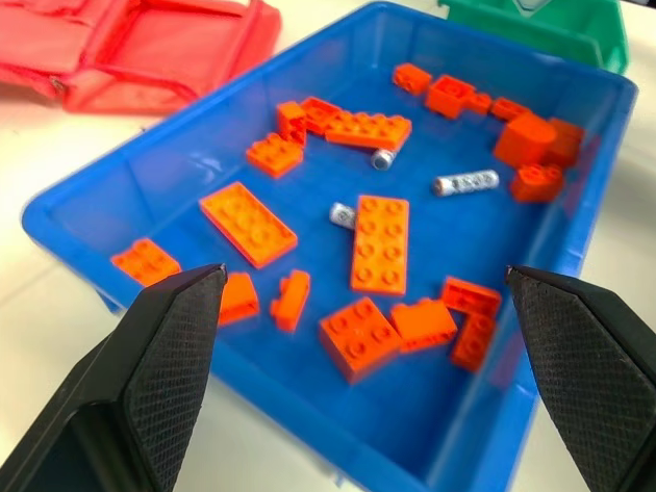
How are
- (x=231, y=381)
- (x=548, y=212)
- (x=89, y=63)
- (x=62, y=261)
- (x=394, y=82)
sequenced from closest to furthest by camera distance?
(x=231, y=381)
(x=62, y=261)
(x=548, y=212)
(x=89, y=63)
(x=394, y=82)

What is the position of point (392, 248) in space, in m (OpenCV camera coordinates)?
(0.038, 0.001, 0.242)

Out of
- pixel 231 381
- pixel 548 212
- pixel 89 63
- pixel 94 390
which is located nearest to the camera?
pixel 94 390

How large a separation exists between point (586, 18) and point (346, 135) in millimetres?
296

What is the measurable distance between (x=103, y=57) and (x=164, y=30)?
0.272 ft

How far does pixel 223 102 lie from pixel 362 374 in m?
0.19

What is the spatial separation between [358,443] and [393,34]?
0.37 meters

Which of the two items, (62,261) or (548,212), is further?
(548,212)

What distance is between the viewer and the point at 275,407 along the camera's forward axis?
13.9 centimetres

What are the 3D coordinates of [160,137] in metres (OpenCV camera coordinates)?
(-0.095, -0.062, 0.232)

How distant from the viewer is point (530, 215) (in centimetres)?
28.7

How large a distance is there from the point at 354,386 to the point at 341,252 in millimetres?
86

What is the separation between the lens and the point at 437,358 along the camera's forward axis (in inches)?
8.48

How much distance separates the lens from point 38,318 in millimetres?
217

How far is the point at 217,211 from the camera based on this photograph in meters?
0.26

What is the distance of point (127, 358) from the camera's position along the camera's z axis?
6.1 cm

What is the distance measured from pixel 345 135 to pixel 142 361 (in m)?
0.28

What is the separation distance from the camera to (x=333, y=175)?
30.2 centimetres

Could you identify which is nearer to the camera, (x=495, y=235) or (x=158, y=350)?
(x=158, y=350)

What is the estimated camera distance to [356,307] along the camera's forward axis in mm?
210

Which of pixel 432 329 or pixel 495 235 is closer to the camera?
pixel 432 329

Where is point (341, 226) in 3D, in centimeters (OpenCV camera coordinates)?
(0.9, -1.3, 27.2)

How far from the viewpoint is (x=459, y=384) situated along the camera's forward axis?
8.14 inches
